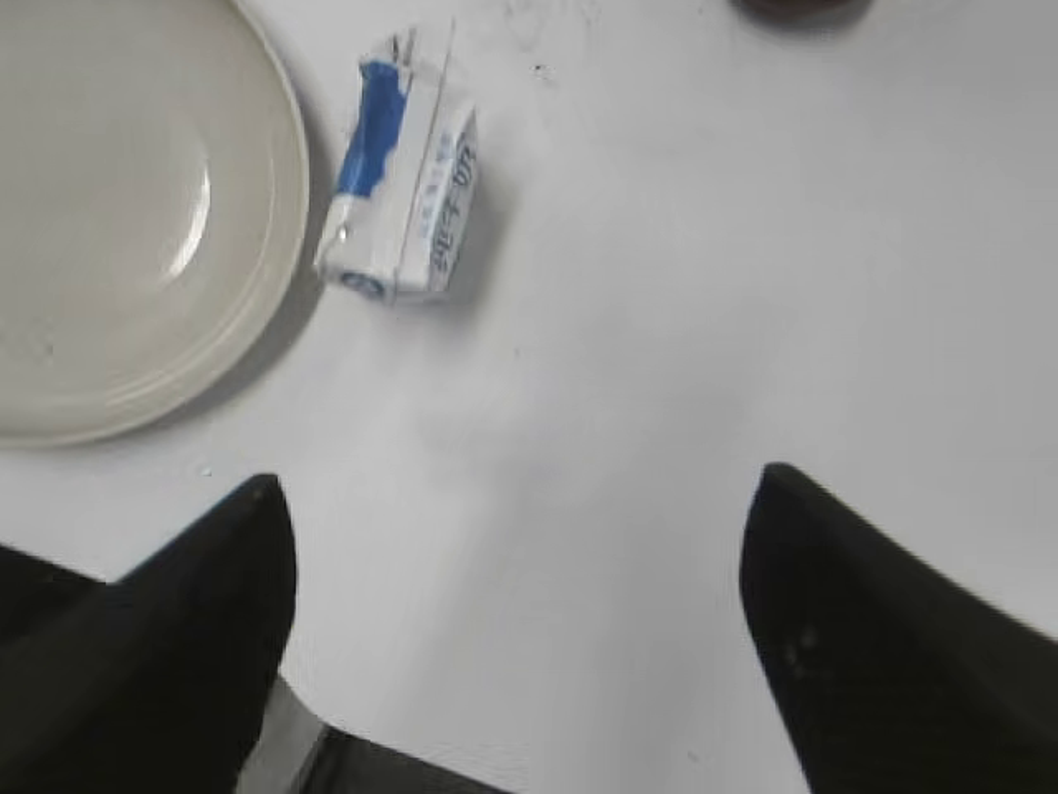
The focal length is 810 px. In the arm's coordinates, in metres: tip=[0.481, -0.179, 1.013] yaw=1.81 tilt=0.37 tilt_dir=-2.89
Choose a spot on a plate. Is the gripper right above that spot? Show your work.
Plate: at (266, 282)
Where the gripper would land: (517, 395)
Gap right in the picture ≈ -0.100 m
Gap up in the picture ≈ 0.048 m
Picture right, in the arm's axes = (cos(yaw), sin(yaw)) = (cos(1.81), sin(1.81)) = (-0.237, 0.972)
Picture up, in the arm's axes = (-sin(yaw), cos(yaw)) = (-0.972, -0.237)
Move = gap right * picture right + gap up * picture up = -0.100 * (-0.237, 0.972) + 0.048 * (-0.972, -0.237) = (-0.023, -0.109) m
Target = tip + move = (0.481, -0.179) + (-0.023, -0.109) = (0.458, -0.288) m
Distance to move = sqrt((-0.023)^2 + (-0.109)^2) = 0.111 m
Lined up (within 0.02 m)? 0.111 >= 0.02, so no
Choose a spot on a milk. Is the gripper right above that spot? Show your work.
Milk: at (400, 186)
Where the gripper would land: (517, 395)
Gap right in the picture ≈ -0.035 m
Gap up in the picture ≈ 0.072 m
Picture right, in the arm's axes = (cos(yaw), sin(yaw)) = (cos(1.81), sin(1.81)) = (-0.237, 0.972)
Picture up, in the arm's axes = (-sin(yaw), cos(yaw)) = (-0.972, -0.237)
Move = gap right * picture right + gap up * picture up = -0.035 * (-0.237, 0.972) + 0.072 * (-0.972, -0.237) = (-0.062, -0.051) m
Target = tip + move = (0.481, -0.179) + (-0.062, -0.051) = (0.419, -0.230) m
Distance to move = sqrt((-0.062)^2 + (-0.051)^2) = 0.080 m
Lined up (within 0.02 m)? 0.080 >= 0.02, so no
